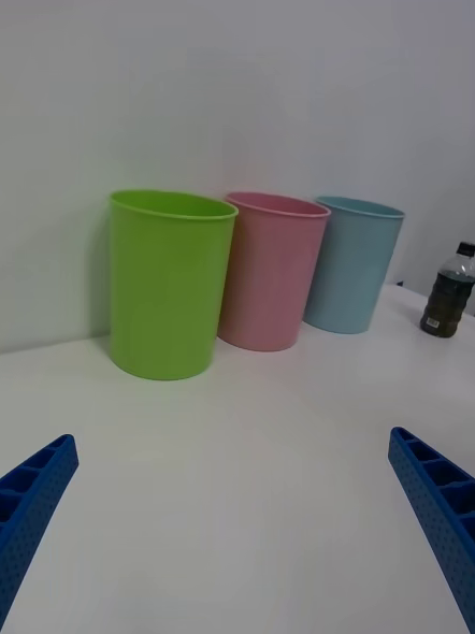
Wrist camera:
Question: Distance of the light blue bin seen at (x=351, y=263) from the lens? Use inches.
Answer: Approx. 26.9 in.

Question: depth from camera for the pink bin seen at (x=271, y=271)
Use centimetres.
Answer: Approx. 58.2 cm.

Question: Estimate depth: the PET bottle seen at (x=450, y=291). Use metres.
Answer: Approx. 0.752 m.

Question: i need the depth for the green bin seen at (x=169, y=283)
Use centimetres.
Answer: Approx. 48.6 cm.

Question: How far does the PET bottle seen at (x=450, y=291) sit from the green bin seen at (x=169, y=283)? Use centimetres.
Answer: Approx. 53.1 cm.

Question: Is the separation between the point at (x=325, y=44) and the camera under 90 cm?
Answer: Yes.

